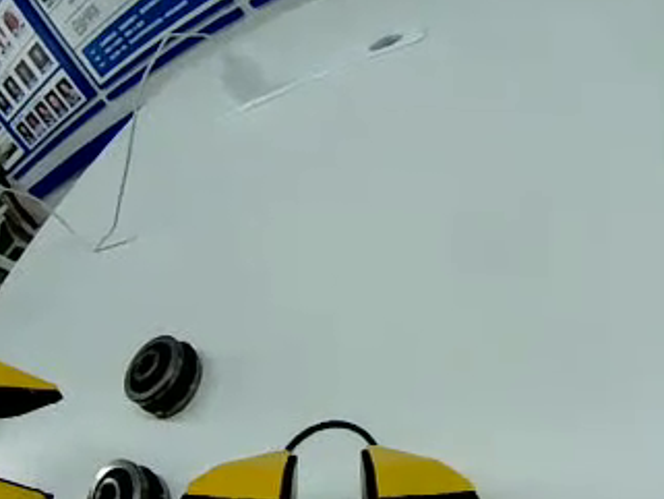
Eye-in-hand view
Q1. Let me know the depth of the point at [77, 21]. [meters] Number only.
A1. 2.112

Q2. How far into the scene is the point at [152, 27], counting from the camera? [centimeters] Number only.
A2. 214.4

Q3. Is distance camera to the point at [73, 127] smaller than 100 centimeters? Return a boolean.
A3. False

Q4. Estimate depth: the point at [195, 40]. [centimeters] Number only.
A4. 219.2

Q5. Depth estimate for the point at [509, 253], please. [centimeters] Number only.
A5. 17.5

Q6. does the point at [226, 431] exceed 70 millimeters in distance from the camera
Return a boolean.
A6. True

